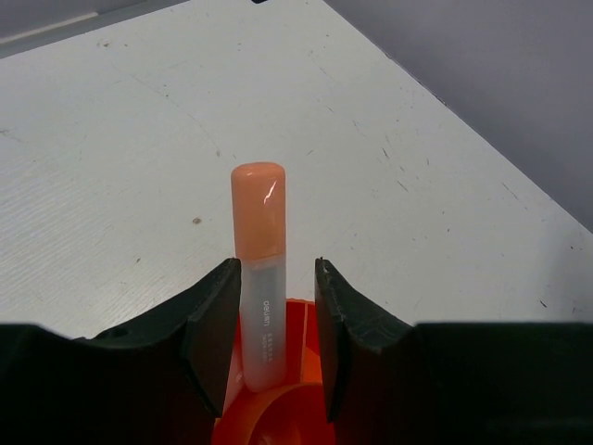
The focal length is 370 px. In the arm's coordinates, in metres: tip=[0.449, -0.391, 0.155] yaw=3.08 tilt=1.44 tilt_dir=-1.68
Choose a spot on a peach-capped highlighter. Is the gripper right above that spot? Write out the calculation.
Peach-capped highlighter: at (258, 183)
Where the gripper would land: (267, 278)
Gap right in the image ~ -0.015 m
Gap up in the image ~ 0.028 m
Image right, in the arm's axes = (cos(yaw), sin(yaw)) = (cos(3.08), sin(3.08)) = (-0.998, 0.062)
Image up, in the arm's axes = (-sin(yaw), cos(yaw)) = (-0.062, -0.998)
Move = gap right * image right + gap up * image up = -0.015 * (-0.998, 0.062) + 0.028 * (-0.062, -0.998) = (0.013, -0.029) m
New position = tip + move = (0.449, -0.391) + (0.013, -0.029) = (0.462, -0.420) m
Length of the move = sqrt(0.013**2 + (-0.029)**2) = 0.032 m
Lined up (within 0.02 m)? 0.032 >= 0.02, so no
